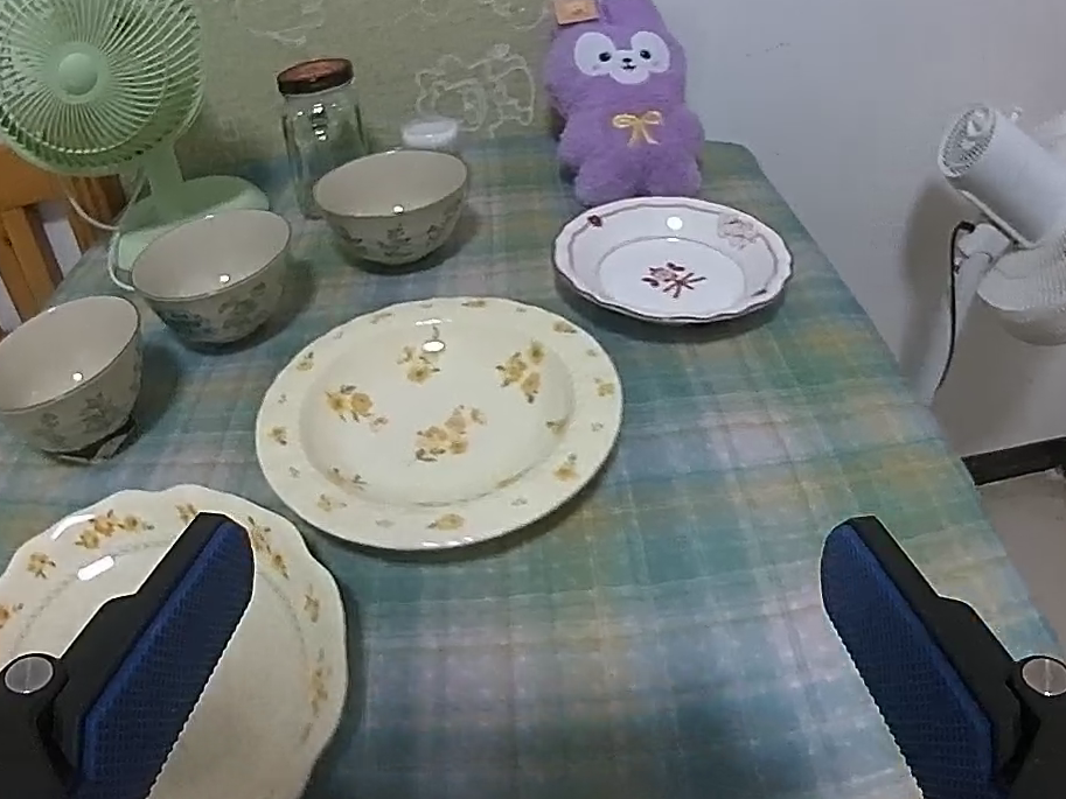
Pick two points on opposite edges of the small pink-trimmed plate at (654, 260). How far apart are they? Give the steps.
Real size ≈ 17.4 cm
Edges: (555, 260), (791, 260)
Size in pixels = 791 − 555 = 236 px
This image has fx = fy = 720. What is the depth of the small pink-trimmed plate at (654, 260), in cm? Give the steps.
Depth = focal length × real size ÷ size in pixels = 720 × 17.4 ÷ 236 = 53.1 cm
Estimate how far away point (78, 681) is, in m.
0.07
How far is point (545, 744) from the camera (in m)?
0.27
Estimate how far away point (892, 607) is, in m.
0.09
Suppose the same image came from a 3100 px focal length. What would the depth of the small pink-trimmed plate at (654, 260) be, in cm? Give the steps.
Depth = focal length × real size ÷ size in pixels = 3100 × 17.4 ÷ 236 = 228.6 cm
